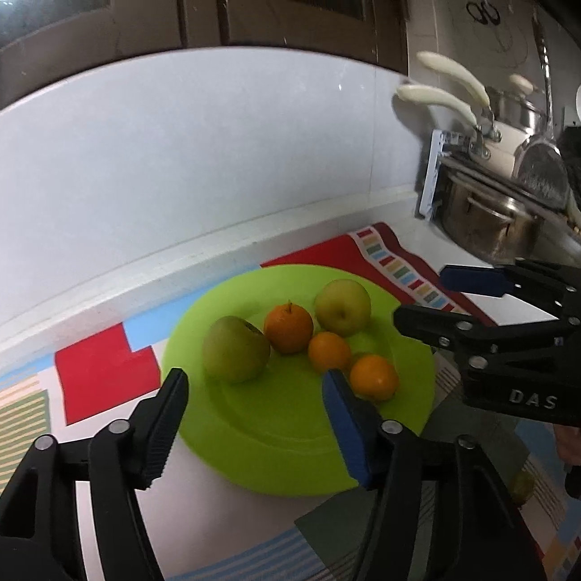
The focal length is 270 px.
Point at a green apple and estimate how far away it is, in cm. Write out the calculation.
Pixel: (234, 350)
Endpoints: (205, 337), (264, 366)
Span in pixels = √((264 - 205)² + (366 - 337)²) = 66 px
Real span ≈ 4.7 cm
Depth = focal length × real span / span in pixels = 270 × 4.7 / 66 = 19.2 cm
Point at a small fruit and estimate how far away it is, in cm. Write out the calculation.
Pixel: (289, 323)
Endpoints: (275, 307), (304, 349)
Span in pixels = √((304 - 275)² + (349 - 307)²) = 51 px
Real span ≈ 4.1 cm
Depth = focal length × real span / span in pixels = 270 × 4.1 / 51 = 21.7 cm
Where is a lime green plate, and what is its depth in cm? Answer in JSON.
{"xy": [264, 432], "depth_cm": 17.7}
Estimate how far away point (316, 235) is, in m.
0.324
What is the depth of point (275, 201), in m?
0.290
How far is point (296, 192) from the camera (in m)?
0.295
